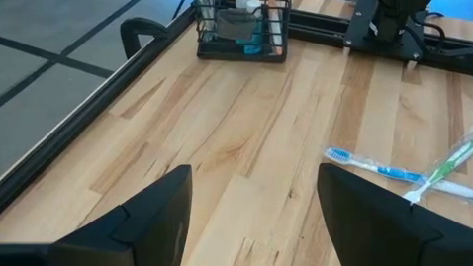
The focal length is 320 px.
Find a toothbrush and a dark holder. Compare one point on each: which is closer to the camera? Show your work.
Toothbrush: at (340, 155), depth ~ 39.7 cm
Dark holder: at (220, 48), depth ~ 54.8 cm
Comparison: 39.7 < 54.8
Answer: toothbrush
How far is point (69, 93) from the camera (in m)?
1.793
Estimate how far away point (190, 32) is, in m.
0.632
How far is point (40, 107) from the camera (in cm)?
172.1
